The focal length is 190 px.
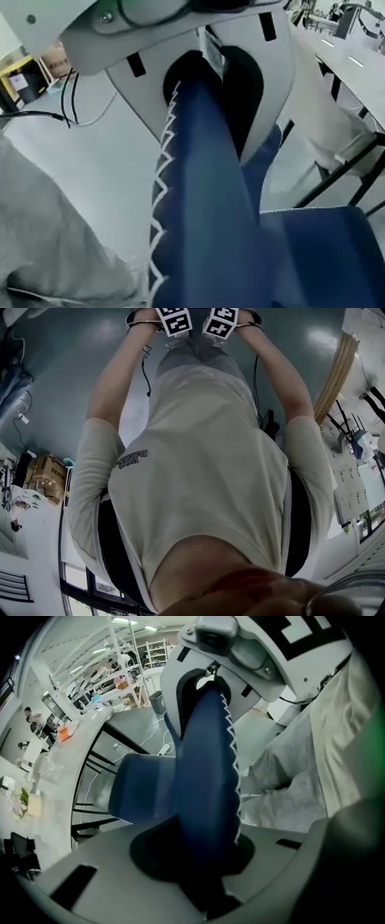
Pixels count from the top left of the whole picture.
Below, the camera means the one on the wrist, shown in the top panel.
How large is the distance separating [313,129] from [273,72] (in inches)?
19.40

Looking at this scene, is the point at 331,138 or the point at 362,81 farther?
the point at 331,138

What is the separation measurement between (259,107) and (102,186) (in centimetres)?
123.5

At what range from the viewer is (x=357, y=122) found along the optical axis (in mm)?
396

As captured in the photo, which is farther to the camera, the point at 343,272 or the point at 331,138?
the point at 331,138

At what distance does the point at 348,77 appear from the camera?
0.371 m

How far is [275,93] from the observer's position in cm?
10.6

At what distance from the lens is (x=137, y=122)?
1.563 meters

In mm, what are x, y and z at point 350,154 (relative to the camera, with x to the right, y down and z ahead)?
(441, -28, 425)

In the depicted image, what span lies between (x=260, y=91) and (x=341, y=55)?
0.645 metres

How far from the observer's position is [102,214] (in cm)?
103.8

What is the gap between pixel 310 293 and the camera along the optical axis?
0.909 feet

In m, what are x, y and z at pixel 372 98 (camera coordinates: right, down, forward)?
(0.361, -0.149, 0.297)

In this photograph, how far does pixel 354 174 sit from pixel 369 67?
1.220 feet

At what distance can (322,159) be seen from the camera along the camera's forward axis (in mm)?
547

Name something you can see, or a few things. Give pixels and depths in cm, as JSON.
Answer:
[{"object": "seat", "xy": [338, 261], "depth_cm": 31.6}]

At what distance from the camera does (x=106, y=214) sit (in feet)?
3.391

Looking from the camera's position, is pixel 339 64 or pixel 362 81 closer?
pixel 362 81
